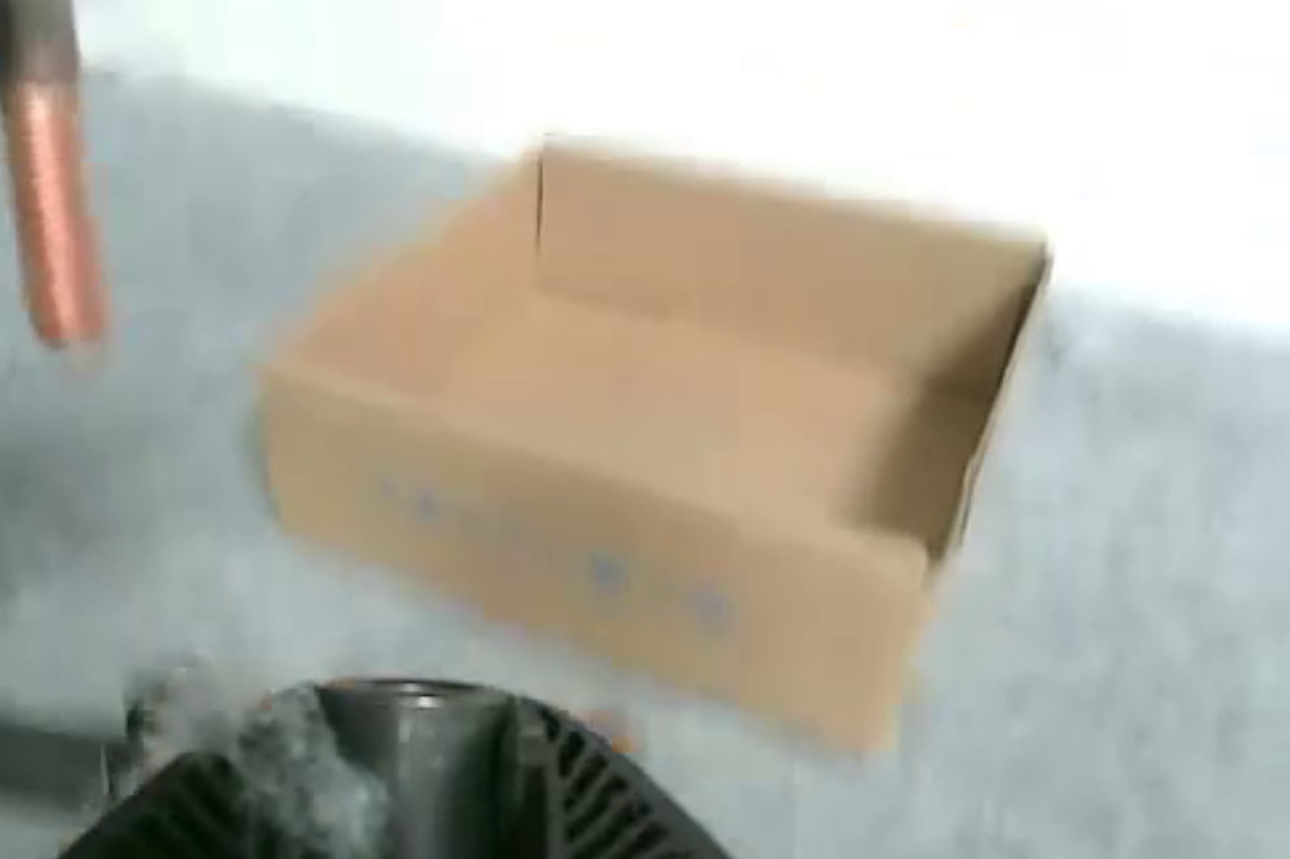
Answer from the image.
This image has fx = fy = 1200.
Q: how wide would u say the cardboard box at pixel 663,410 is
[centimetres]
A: 16.6 cm.
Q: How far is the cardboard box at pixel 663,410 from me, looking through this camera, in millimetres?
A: 335 mm.
